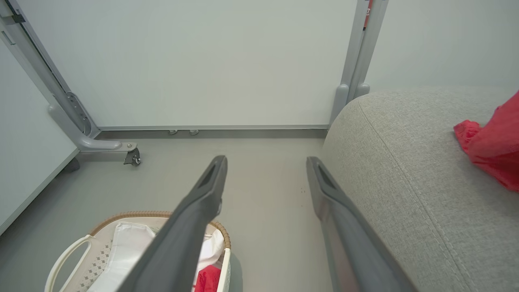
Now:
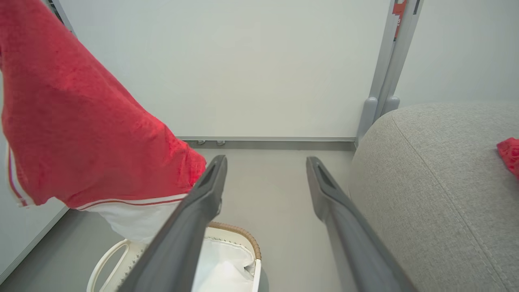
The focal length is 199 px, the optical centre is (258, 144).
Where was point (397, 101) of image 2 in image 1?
[367, 88]
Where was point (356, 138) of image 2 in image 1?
[329, 126]
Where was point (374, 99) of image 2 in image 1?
[346, 86]
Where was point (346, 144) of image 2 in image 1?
[320, 131]
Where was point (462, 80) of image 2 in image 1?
[428, 68]
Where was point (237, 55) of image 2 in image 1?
[206, 38]
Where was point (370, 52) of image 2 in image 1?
[341, 39]
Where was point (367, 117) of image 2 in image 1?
[339, 104]
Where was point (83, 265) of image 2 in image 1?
[45, 264]
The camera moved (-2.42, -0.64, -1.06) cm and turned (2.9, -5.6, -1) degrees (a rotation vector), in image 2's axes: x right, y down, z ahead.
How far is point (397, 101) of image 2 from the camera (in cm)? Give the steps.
In image 1: (367, 88)
Lens distortion: small
Without the rotation = (367, 88) rotated by (-2.9, 5.6, 1) degrees = (393, 98)
Parallax in x = 393 - 397 = -4 px, too small to triangulate
Depth by eye: about 62.6 cm
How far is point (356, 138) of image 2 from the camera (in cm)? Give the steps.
In image 1: (329, 126)
Lens distortion: small
Without the rotation = (329, 126) rotated by (-2.9, 5.6, 1) degrees = (352, 137)
Parallax in x = 352 - 356 = -4 px, too small to triangulate
Depth by eye: about 72.8 cm
